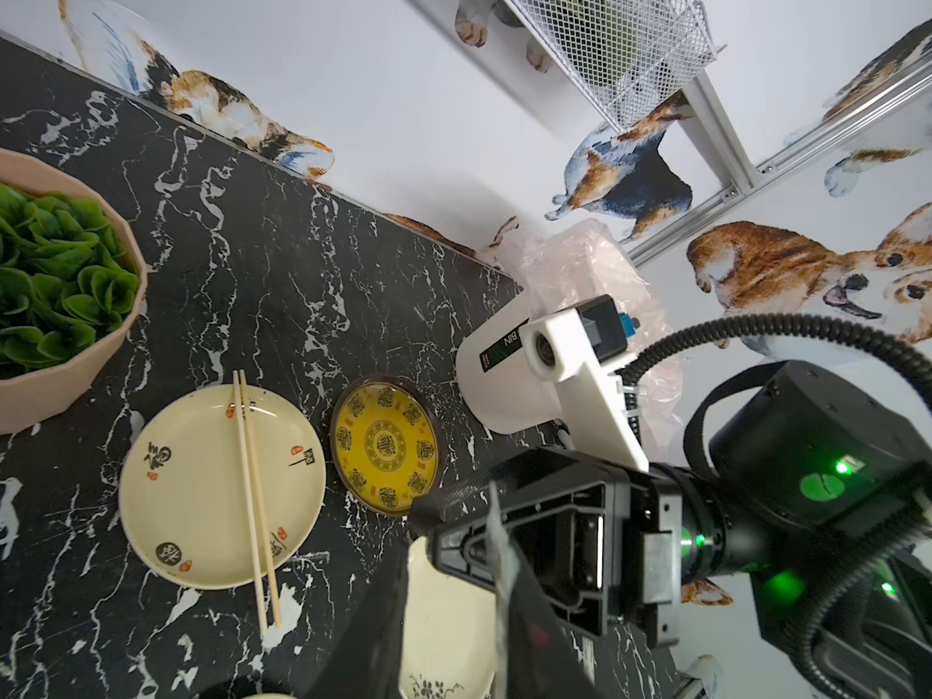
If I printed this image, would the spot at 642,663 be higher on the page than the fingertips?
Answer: No
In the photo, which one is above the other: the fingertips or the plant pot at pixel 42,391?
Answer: The plant pot at pixel 42,391
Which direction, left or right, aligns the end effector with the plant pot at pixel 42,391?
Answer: Left
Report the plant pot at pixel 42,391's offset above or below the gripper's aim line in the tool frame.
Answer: 3.0 cm down
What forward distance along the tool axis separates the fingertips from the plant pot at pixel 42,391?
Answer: 11.5 cm
